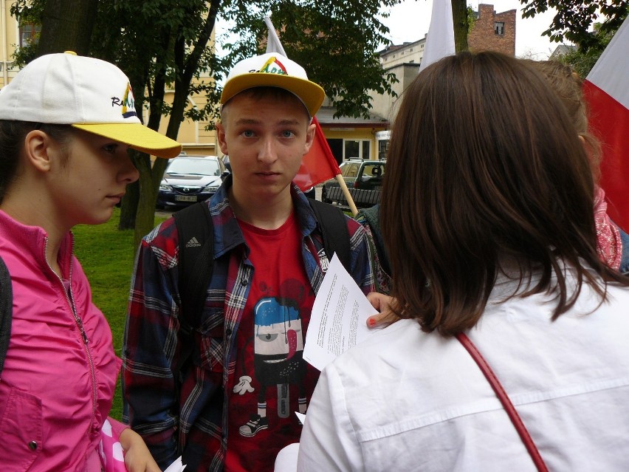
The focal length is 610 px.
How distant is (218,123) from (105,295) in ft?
18.3

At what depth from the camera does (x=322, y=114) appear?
38.4 meters

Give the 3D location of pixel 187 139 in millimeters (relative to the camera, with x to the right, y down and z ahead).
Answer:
(-7386, -5609, 35250)

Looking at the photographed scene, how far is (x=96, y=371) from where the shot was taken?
1604mm

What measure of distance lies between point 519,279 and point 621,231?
1.26 m

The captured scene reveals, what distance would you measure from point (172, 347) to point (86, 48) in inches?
130

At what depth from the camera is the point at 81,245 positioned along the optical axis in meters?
10.9

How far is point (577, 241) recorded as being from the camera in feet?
3.46

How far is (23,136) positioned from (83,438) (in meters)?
0.79

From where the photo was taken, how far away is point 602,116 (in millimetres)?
3250

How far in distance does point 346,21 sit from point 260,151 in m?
8.57

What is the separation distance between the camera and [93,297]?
722 centimetres

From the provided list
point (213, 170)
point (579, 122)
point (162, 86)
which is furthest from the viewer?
point (213, 170)

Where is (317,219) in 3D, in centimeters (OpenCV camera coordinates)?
(1, -6, 215)

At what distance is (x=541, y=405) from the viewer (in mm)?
919

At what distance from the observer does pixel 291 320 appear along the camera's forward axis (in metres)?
1.95

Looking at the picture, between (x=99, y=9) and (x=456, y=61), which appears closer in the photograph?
(x=456, y=61)

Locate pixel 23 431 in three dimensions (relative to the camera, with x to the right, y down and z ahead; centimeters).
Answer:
(-65, 43, 135)

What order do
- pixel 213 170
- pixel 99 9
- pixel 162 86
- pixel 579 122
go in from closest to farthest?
pixel 579 122 < pixel 99 9 < pixel 162 86 < pixel 213 170

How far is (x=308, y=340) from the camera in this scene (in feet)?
4.75

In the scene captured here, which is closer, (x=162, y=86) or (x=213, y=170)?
(x=162, y=86)

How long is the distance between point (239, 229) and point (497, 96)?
1.11m

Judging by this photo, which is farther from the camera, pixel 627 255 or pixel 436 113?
pixel 627 255
